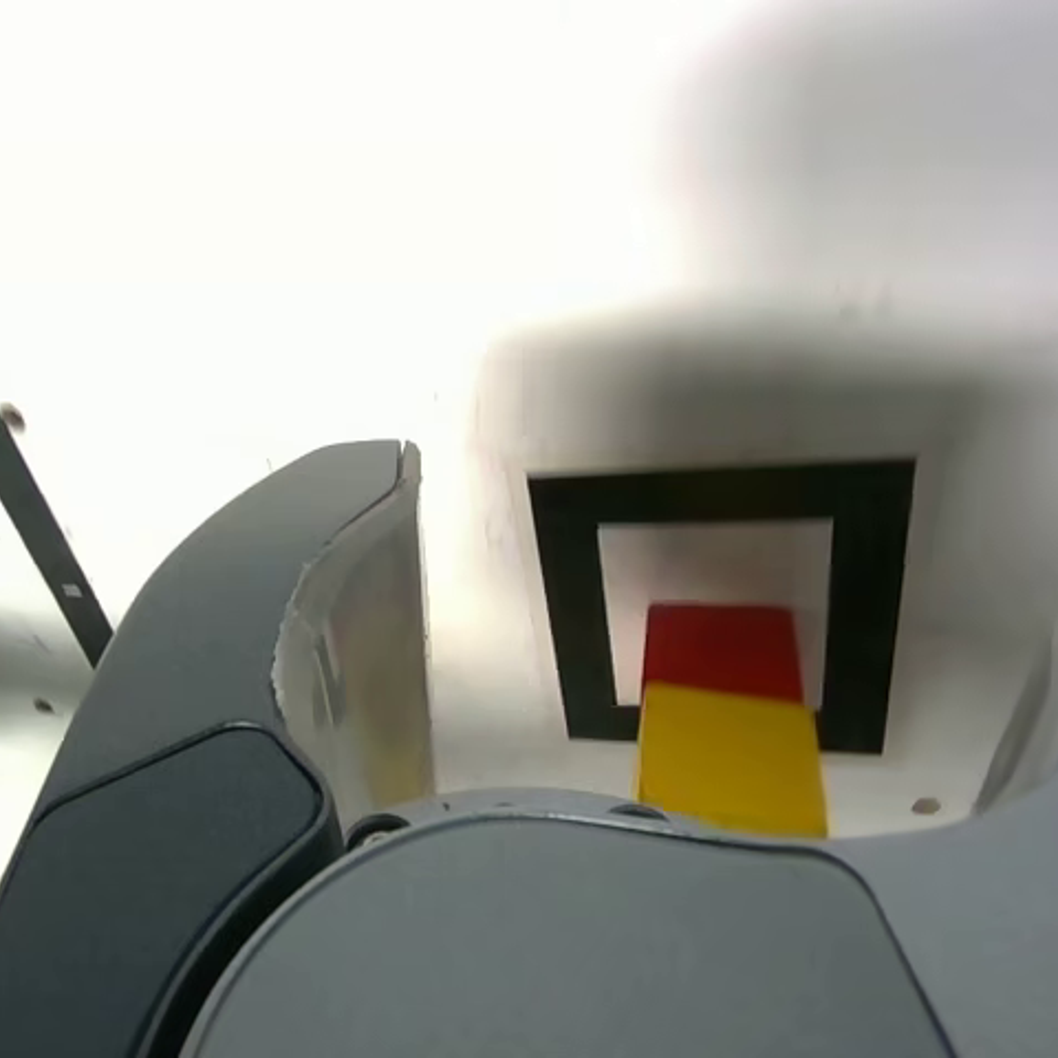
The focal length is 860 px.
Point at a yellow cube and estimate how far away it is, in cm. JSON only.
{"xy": [730, 759], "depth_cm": 20.1}
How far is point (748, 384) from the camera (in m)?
0.211
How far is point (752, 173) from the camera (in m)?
0.184
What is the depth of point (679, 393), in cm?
21.7
